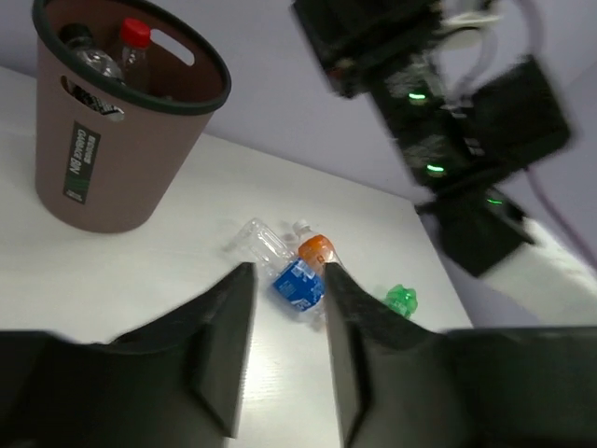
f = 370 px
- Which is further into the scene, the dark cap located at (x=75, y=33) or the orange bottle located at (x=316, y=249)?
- the orange bottle
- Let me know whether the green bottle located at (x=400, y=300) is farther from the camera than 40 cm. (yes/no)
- yes
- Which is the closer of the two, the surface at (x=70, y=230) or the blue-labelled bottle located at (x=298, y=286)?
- the surface at (x=70, y=230)
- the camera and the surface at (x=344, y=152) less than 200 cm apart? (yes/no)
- yes
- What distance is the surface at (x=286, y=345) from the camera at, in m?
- 0.551 m
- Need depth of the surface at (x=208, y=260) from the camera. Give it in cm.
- 56.0 cm
